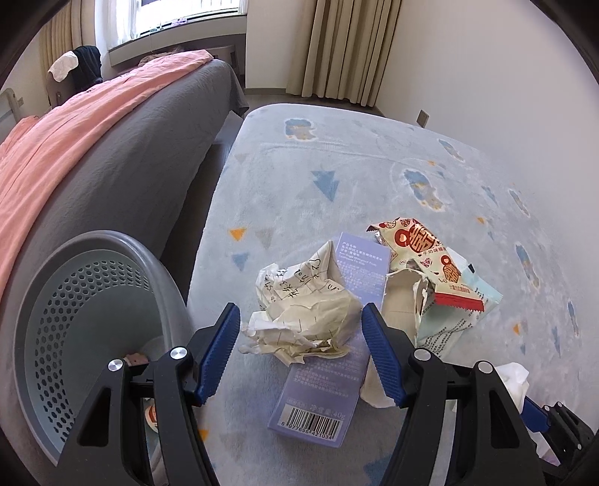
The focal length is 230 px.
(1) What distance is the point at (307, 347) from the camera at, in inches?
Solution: about 4.2 in
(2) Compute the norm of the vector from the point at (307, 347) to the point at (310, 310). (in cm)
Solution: about 1.9 cm
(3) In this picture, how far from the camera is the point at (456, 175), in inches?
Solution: about 12.9 in
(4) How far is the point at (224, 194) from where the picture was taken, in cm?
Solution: about 23.4 cm
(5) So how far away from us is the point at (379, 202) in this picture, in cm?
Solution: about 25.4 cm
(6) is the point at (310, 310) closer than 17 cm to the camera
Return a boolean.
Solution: true
